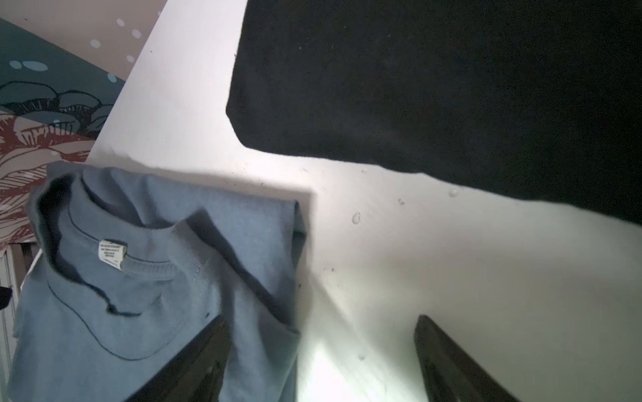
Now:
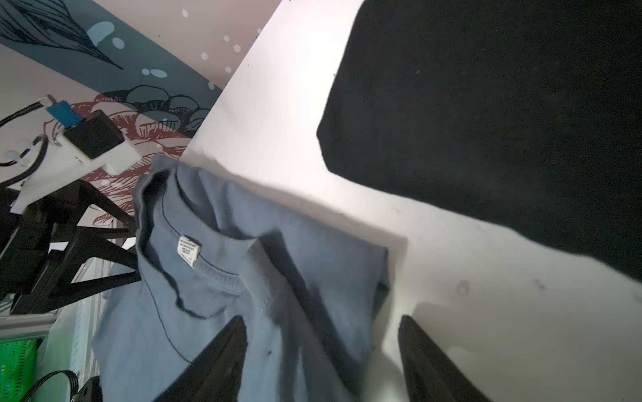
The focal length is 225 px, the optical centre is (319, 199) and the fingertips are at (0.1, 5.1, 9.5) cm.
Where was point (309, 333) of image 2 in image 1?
[244, 288]
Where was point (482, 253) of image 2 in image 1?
[366, 189]
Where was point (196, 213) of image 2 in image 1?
[115, 213]
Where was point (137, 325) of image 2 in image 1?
[63, 350]
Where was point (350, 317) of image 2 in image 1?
[275, 264]
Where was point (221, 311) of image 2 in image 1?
[157, 299]
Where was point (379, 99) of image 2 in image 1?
[273, 76]
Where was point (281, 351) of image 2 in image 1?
[218, 309]
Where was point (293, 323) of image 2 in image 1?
[226, 283]
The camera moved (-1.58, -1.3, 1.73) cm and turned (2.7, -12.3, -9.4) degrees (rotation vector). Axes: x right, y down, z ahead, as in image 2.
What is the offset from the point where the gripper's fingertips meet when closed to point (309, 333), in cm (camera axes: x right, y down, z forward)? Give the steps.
Same point in image 1: (244, 288)
Lens distortion: small
Without the rotation = (244, 288) rotated by (-2.7, 12.3, 9.4) degrees = (280, 286)
Parallax in y = 286 - 333 = -47 px
Pixels from centre = 286 - 199 = 87 px
Depth = (focal length * move down - pixels from centre * move ahead) / parallax = (225 * (-1.3) - 87 * 1.73) / (-47) = (-292.5 - 150.51) / (-47) = -443.01 / (-47) = 9.4 cm
Right of the camera ≈ -0.4 cm
Down from the camera ≈ 5.2 cm
Offset = (right, down, depth) - fingertips = (-0.4, 5.2, 9.4) - (0.1, 5.1, 9.5) = (-0.5, 0.1, -0.1) cm
Is that point where the fingertips would close? yes
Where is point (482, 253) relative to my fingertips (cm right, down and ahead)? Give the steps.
Same point in image 1: (366, 189)
Lens distortion: small
Without the rotation = (366, 189) rotated by (-2.7, 12.3, 9.4) degrees = (420, 212)
Parallax in x = 420 - 482 = -62 px
Pixels from centre = 420 - 319 = 101 px
Depth = (focal length * move right - pixels from centre * move ahead) / parallax = (225 * (-1.58) - 101 * 1.73) / (-62) = (-355.5 - 174.73) / (-62) = -530.23 / (-62) = 8.6 cm
Right of the camera ≈ 6.2 cm
Down from the camera ≈ 1.9 cm
Offset = (right, down, depth) - fingertips = (6.2, 1.9, 8.6) - (0.1, 5.1, 9.5) = (6.1, -3.2, -0.9) cm
Is that point where the fingertips would close? no
